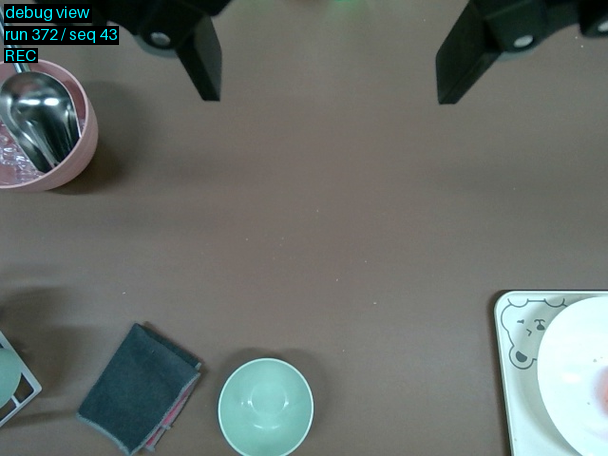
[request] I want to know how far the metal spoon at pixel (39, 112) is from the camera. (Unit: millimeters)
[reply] 537 millimetres.
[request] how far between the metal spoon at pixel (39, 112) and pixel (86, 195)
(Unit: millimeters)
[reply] 134 millimetres.
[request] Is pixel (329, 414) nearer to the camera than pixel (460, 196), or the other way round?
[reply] Pixel (329, 414).
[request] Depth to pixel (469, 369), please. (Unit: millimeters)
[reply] 528 millimetres.
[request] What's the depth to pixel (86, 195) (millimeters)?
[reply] 573 millimetres.
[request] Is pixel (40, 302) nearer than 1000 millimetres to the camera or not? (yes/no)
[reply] Yes.
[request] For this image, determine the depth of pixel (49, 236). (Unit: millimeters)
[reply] 556 millimetres.
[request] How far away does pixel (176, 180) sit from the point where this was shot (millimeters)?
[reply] 583 millimetres.
